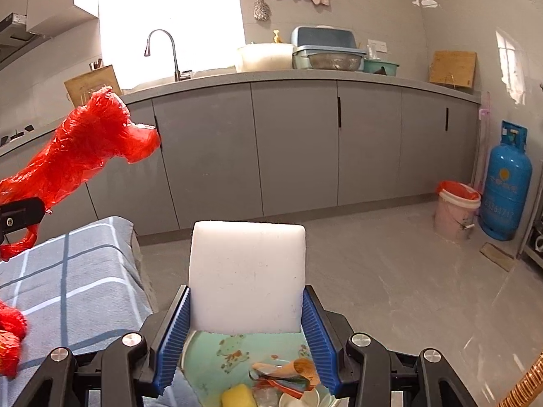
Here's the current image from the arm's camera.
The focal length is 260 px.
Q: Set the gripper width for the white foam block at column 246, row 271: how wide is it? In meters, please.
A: 0.054
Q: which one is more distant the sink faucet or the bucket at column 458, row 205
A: sink faucet
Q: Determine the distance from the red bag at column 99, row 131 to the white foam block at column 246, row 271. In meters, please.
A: 0.116
